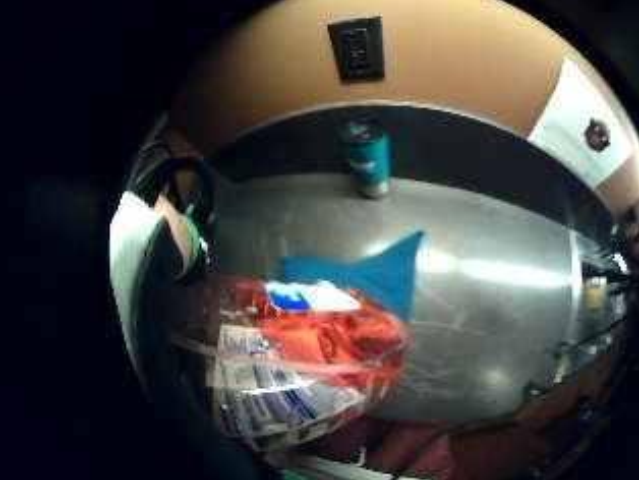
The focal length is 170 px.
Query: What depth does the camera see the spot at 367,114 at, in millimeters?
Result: approx. 273 mm
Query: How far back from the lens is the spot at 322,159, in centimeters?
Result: approx. 45.4 cm
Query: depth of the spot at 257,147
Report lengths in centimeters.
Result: approx. 51.4 cm
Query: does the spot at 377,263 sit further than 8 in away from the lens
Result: yes
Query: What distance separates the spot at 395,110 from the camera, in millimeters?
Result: approx. 235 mm
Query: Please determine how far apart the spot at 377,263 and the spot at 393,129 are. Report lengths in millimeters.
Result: approx. 289 mm
